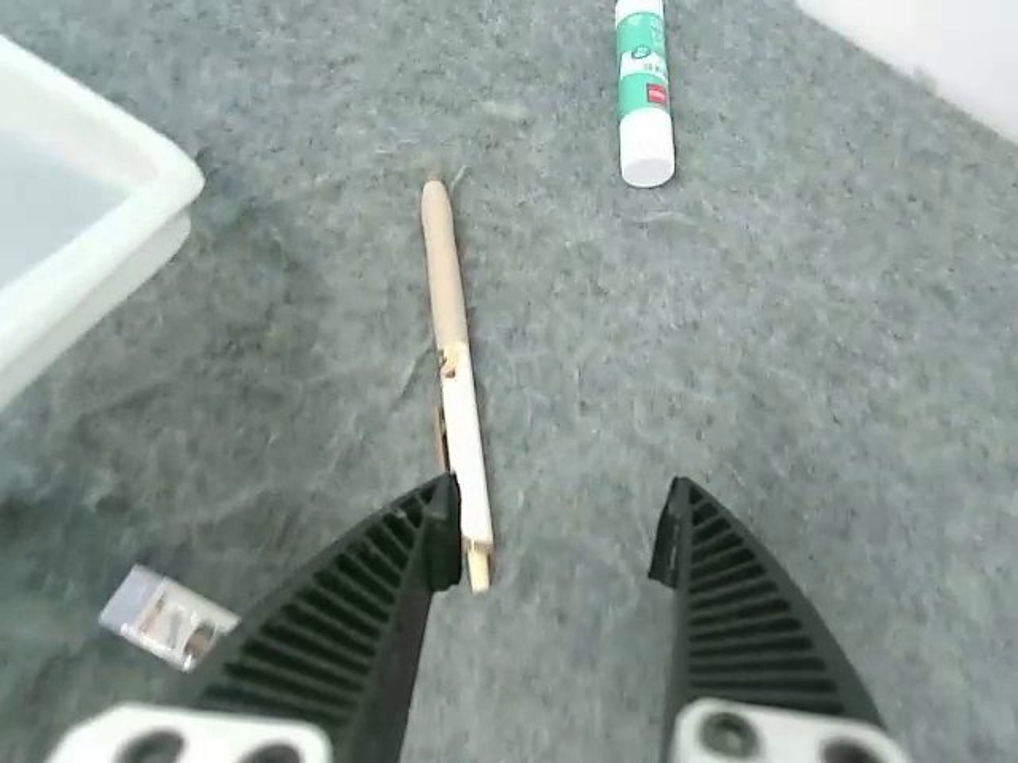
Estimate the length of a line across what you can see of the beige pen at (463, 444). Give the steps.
True size ≈ 14.4 cm
Opposite edges: (430, 180), (482, 590)
Size in the image = √((482 - 430)² + (590 - 180)²) = 413 px
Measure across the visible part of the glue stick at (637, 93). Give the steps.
True size ≈ 1.9 cm
Opposite edges: (619, 94), (669, 92)
Size in the image = √((669 - 619)² + (94 - 92)²) = 50 px
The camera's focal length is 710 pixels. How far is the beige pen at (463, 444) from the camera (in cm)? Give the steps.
Depth = focal length × true size / size in the image = 710 × 14.4 / 413 = 24.8 cm
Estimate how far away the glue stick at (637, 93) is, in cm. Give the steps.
Depth = focal length × true size / size in the image = 710 × 1.9 / 50 = 27.0 cm
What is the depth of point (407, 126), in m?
0.274
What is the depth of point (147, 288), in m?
0.238
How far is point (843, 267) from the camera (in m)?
0.285
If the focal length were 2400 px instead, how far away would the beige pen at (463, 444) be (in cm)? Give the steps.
Depth = focal length × true size / size in the image = 2400 × 14.4 / 413 = 83.7 cm
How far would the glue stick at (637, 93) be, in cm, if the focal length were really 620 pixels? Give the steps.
Depth = focal length × true size / size in the image = 620 × 1.9 / 50 = 23.6 cm
